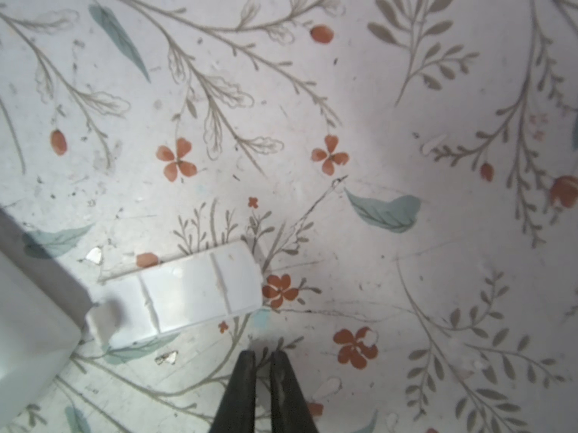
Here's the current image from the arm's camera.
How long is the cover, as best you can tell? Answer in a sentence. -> I'd say 6.5 centimeters.
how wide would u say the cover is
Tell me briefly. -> Best guess: 2.5 centimeters.
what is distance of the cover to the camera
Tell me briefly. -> Depth: 9.5 centimeters.
